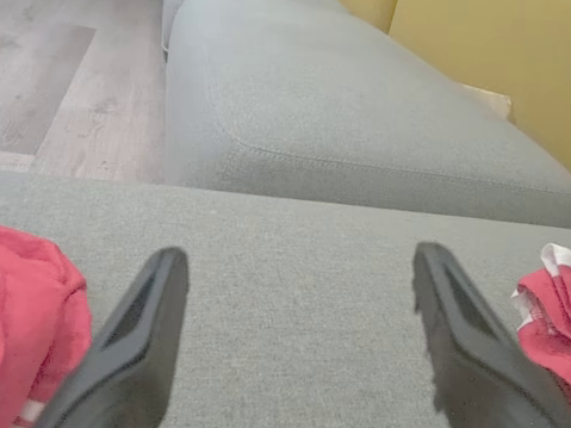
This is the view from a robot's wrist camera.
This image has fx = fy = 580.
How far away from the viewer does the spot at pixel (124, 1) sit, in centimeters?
283.9
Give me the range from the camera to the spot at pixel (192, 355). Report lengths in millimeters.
284
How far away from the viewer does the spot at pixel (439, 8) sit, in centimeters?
142.0
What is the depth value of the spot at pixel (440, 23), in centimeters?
141.0
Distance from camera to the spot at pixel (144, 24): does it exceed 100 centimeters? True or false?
true
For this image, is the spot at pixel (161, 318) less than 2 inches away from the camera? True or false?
false
